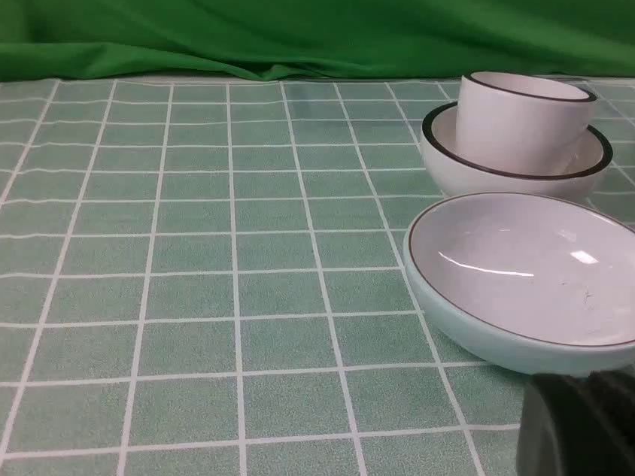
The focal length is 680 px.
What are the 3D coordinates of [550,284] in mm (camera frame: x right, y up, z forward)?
(125, -25, 367)

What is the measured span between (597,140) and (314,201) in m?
0.18

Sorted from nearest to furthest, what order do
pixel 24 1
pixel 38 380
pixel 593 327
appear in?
pixel 38 380
pixel 593 327
pixel 24 1

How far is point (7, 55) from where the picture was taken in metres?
0.56

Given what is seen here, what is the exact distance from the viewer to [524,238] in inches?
14.87

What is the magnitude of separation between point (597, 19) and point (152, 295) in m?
0.51

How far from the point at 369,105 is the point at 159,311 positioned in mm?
311

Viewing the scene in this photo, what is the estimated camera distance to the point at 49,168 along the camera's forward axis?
0.46m

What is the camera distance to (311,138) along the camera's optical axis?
20.64 inches

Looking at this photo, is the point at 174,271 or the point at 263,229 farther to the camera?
the point at 263,229

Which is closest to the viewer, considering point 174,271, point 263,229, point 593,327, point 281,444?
point 281,444

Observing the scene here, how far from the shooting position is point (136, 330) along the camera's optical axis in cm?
33.3

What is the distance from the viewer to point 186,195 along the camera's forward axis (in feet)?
1.46

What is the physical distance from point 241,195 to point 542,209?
7.40 inches

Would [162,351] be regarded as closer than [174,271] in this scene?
Yes

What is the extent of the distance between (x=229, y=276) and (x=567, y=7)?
0.45m

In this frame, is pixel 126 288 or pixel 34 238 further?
pixel 34 238

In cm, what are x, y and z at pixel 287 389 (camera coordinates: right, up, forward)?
(-1.3, -6.9, 30.6)

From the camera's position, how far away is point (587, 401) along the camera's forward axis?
0.338ft

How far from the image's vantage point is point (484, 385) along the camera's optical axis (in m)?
0.32

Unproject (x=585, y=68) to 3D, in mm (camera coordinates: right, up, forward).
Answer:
(259, 165, 665)

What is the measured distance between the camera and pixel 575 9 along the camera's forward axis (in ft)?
2.10

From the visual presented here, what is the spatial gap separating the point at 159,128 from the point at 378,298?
0.819 feet
